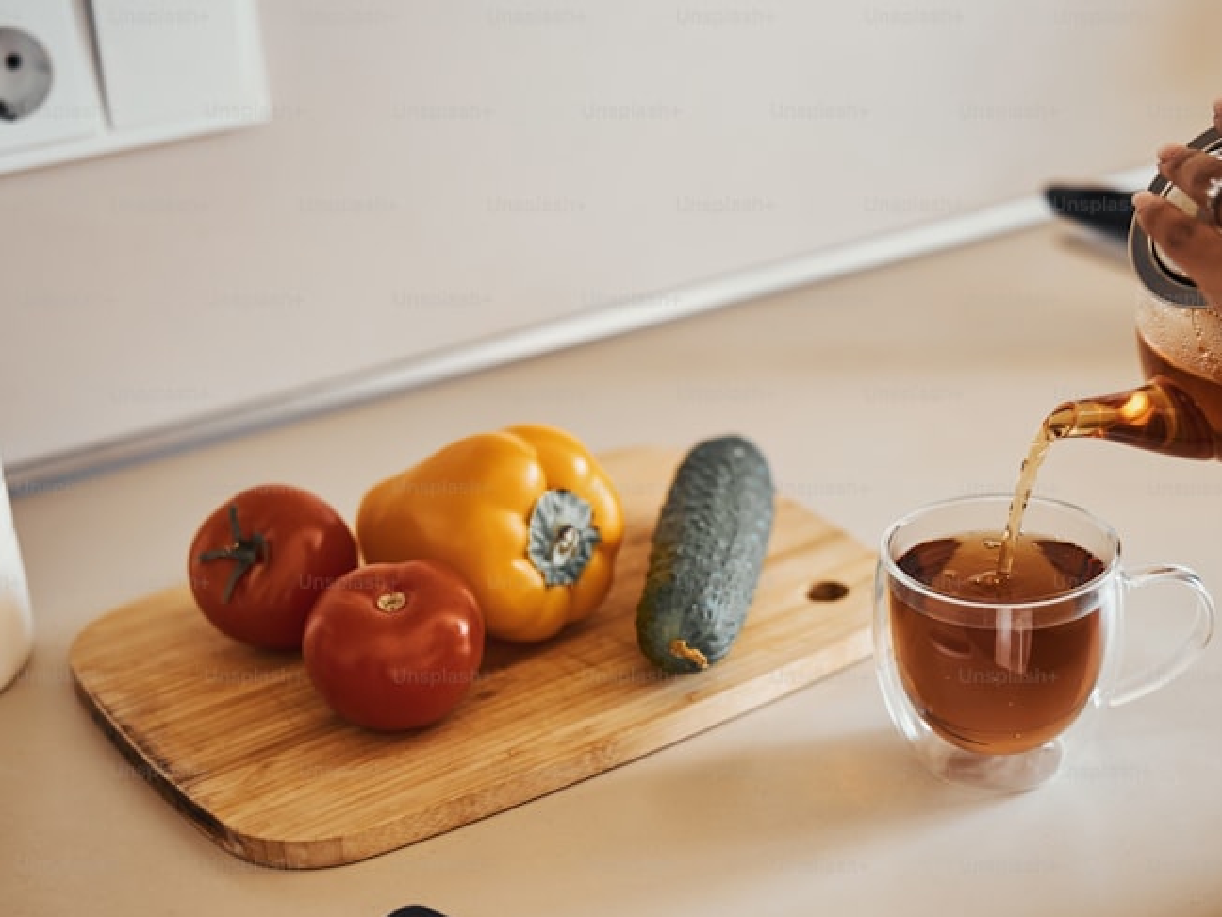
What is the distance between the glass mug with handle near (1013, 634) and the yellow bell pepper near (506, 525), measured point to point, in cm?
I'd say 22.1 centimeters.
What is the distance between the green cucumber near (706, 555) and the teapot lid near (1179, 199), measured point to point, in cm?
I'd say 24.8 centimeters.
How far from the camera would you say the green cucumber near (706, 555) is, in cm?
Close to 110.3 centimeters.
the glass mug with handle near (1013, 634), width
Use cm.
About 12.5 centimeters, judging by the image.
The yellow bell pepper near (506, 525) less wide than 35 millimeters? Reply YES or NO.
NO
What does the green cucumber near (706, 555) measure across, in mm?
Something like 44 millimeters.
